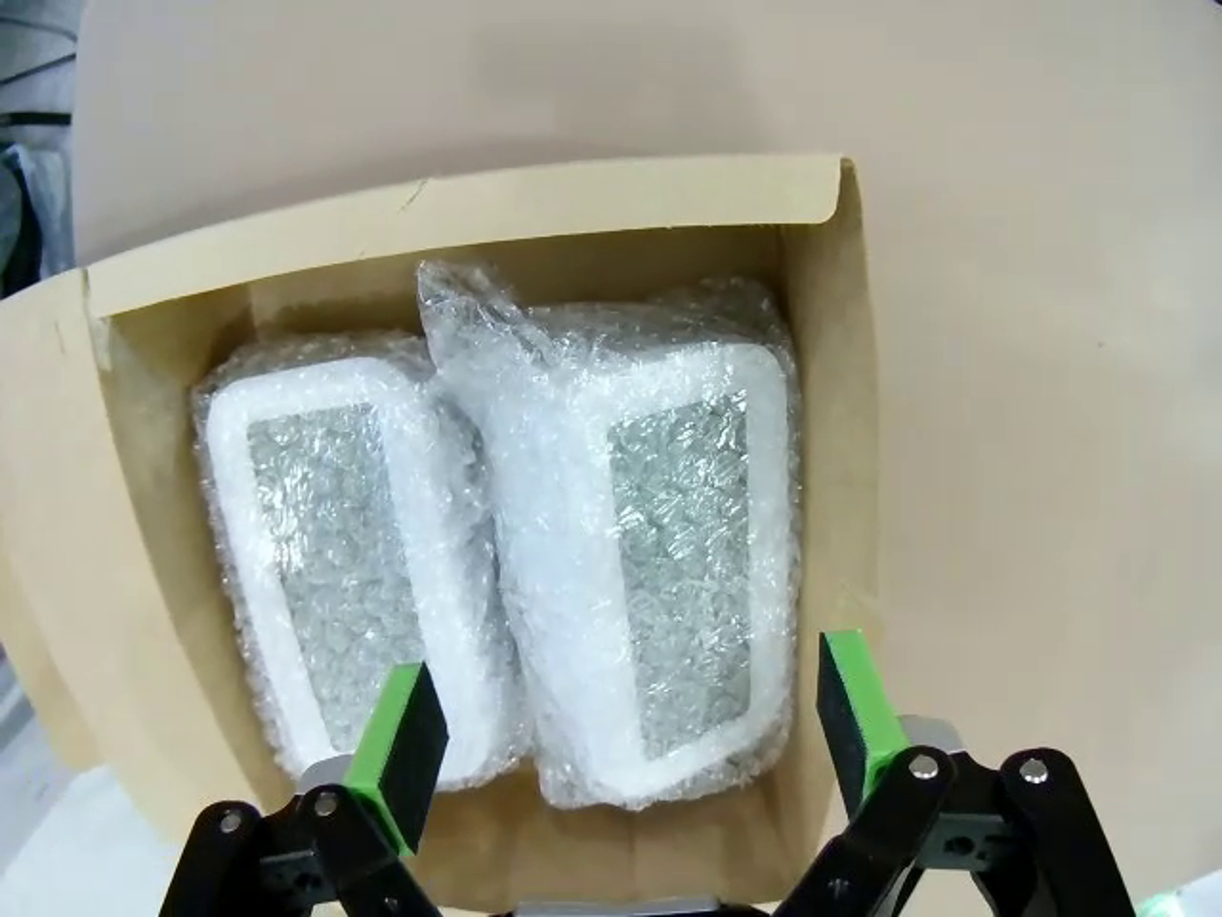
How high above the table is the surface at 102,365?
8.5 cm
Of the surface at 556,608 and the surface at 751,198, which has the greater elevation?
The surface at 751,198
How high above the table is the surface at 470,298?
6.6 cm
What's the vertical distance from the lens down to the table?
22.5 cm
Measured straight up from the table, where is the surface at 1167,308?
0.0 cm
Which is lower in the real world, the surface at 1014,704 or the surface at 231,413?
The surface at 1014,704
